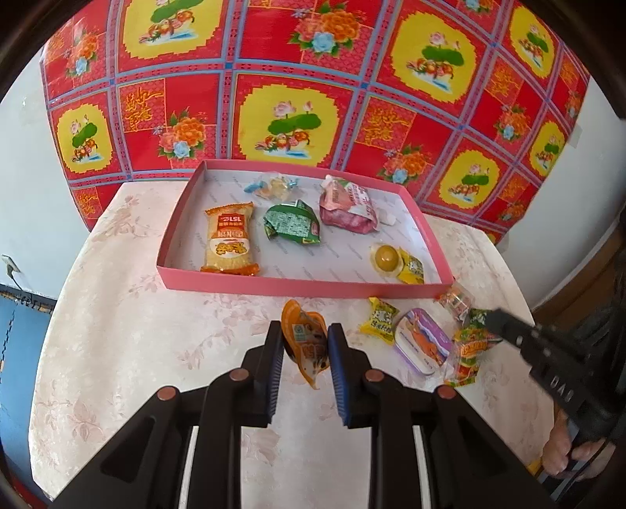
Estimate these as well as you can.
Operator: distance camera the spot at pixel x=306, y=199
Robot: 29.4cm
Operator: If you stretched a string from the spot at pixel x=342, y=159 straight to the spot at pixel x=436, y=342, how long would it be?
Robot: 24.2cm
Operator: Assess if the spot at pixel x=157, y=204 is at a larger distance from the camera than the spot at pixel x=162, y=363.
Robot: Yes
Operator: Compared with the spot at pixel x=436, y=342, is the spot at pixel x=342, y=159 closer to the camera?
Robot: No
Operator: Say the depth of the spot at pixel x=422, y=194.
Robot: 33.1cm
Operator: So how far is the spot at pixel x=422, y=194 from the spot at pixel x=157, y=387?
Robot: 40.7cm
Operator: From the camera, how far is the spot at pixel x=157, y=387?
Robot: 13.5cm
